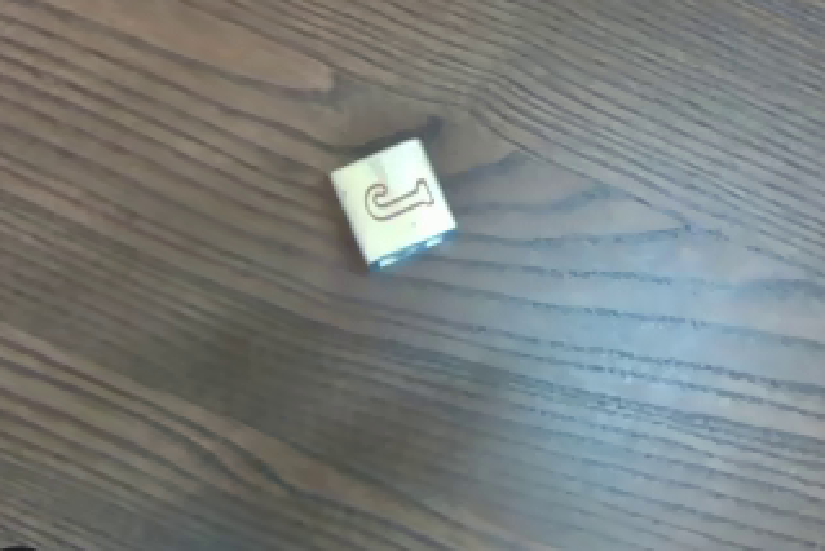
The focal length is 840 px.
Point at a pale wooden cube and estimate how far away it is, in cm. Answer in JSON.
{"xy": [391, 195], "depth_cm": 25.6}
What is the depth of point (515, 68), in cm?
29.1
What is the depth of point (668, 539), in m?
0.286
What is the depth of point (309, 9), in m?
0.288
